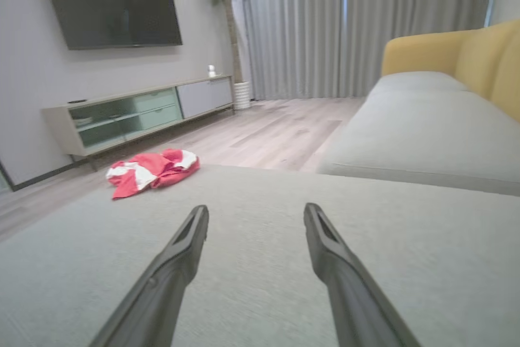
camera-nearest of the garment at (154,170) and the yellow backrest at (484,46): The garment
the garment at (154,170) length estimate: 221 mm
